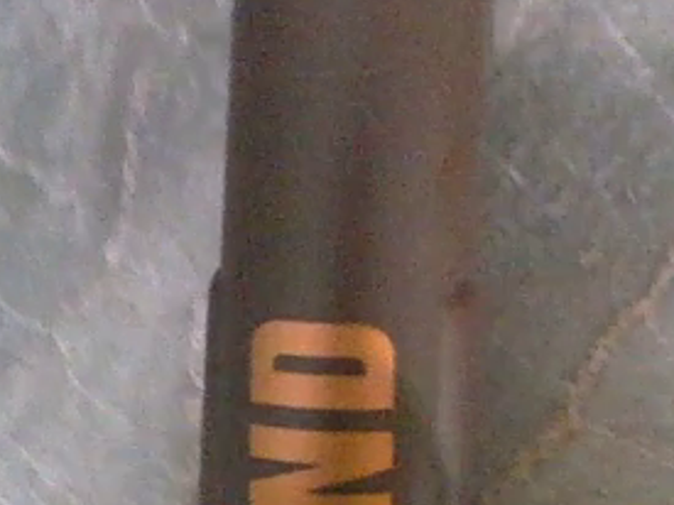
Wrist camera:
Seen from the camera, of the spot at pixel column 339, row 486 and the spot at pixel column 165, row 364 the further one is the spot at pixel column 165, row 364.
The distance from the camera to the spot at pixel column 45, row 251 is 10 centimetres.
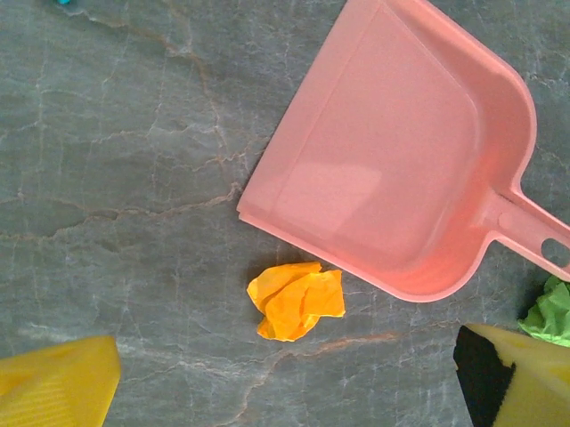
Seen from the camera, of the spot at pixel column 478, row 99 and the spot at pixel column 53, row 358 the further one is the spot at pixel column 478, row 99.
The distance from the camera to the spot at pixel column 379, row 154 is 20 centimetres.
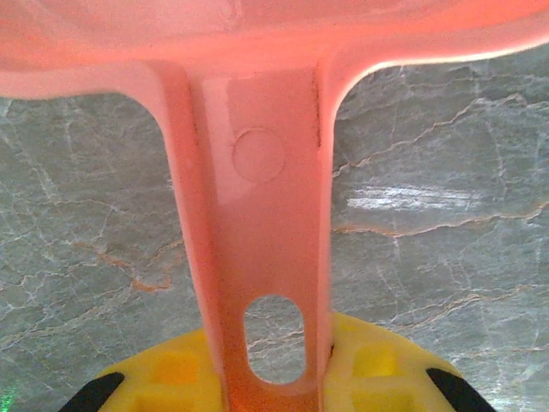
Seen from the camera, of the spot at pixel column 226, row 279 and the spot at pixel column 33, row 299 the further one is the spot at pixel column 33, row 299.
The distance from the camera to the spot at pixel column 396, row 345 is 7 centimetres.
